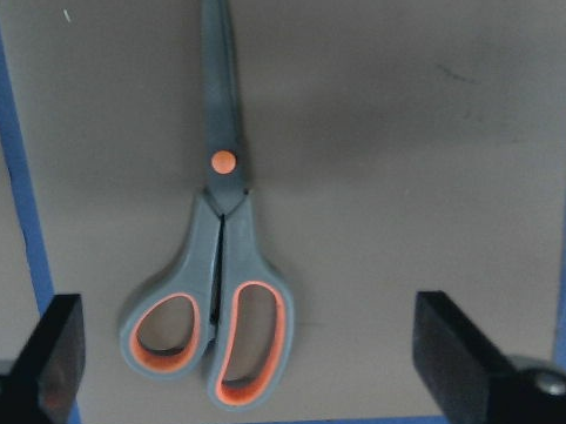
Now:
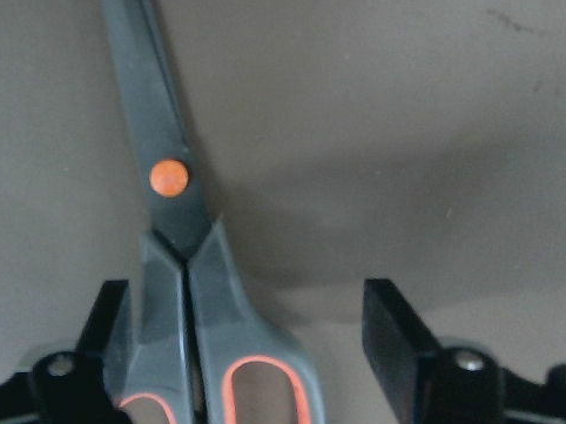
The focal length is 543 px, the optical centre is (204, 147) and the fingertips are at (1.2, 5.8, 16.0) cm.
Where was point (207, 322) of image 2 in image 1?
[230, 257]
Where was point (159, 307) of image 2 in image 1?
[202, 240]
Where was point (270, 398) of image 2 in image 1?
[260, 308]
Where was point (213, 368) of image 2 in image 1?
[228, 285]
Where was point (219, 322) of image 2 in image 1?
[238, 258]
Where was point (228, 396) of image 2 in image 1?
[235, 303]
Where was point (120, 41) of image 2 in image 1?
[208, 77]
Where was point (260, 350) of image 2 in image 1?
[260, 278]
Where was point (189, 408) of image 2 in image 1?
[209, 307]
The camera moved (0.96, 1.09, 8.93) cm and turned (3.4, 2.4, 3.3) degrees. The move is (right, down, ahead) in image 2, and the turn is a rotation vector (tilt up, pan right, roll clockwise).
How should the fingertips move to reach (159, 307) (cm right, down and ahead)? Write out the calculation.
Same point in image 1: (202, 240)
Lens distortion: small
Without the rotation = (202, 240) rotated by (-3.4, -2.4, -3.3) degrees = (185, 274)
Parallax in y = 274 − 307 = -33 px
Pixels from centre = 274 − 147 = 127 px
Depth = (focal length × move down − pixels from centre × move ahead) ÷ parallax = (543 × 1.09 − 127 × 8.93) ÷ (-33) = (591.87 − 1134.11) ÷ (-33) = -542.24 ÷ (-33) = 16.4 cm
Right of the camera = (x − centre x) × depth ÷ focal length = (159 − 204) × 16.4 ÷ 543 = -1.4 cm
Down from the camera = (y − centre y) × depth ÷ focal length = (307 − 147) × 16.4 ÷ 543 = 4.8 cm
From the fingertips = (right, down, depth) − fingertips = (-1.4, 4.8, 16.4) − (1.2, 5.8, 16.0) = (-2.6, -1.0, 0.4) cm
Between the fingers? maybe
